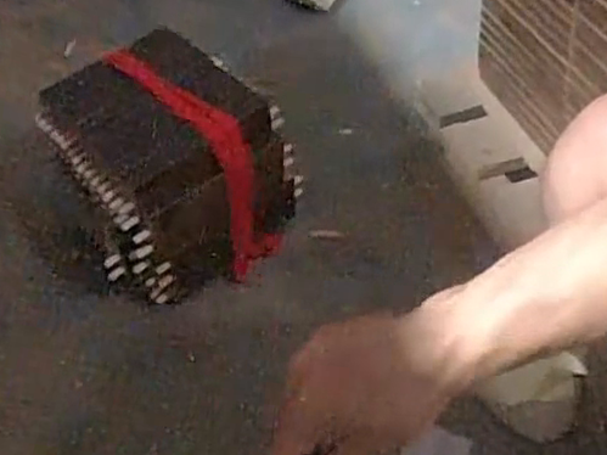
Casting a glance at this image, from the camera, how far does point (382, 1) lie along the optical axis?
4.322ft

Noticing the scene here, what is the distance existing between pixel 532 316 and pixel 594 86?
14.81 inches

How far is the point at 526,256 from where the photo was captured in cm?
43.3

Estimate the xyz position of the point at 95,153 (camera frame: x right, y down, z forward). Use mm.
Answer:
(-231, -83, 856)

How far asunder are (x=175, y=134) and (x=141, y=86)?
0.071 meters

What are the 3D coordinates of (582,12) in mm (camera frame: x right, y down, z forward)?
(257, -198, 687)

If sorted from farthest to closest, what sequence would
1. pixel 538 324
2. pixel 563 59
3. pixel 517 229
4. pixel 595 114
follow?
pixel 517 229
pixel 563 59
pixel 595 114
pixel 538 324

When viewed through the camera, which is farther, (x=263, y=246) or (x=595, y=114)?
(x=263, y=246)

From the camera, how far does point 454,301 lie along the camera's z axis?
454mm

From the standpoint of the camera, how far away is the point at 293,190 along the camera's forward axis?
3.049 ft

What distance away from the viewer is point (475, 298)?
446 mm

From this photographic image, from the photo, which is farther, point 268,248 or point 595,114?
point 268,248

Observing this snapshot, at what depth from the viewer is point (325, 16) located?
1291mm

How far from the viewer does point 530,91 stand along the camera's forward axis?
2.691ft

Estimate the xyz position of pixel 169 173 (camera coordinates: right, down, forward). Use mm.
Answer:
(-151, -62, 873)

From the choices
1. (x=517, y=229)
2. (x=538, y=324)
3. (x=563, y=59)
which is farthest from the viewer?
(x=517, y=229)

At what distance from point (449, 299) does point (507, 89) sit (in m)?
0.481

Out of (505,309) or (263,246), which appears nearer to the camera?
(505,309)

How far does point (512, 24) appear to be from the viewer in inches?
31.93

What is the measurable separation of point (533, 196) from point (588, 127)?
28.0 centimetres

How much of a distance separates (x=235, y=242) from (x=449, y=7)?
626 millimetres

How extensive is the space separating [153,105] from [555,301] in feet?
1.829

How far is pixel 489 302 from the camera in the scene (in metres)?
0.439
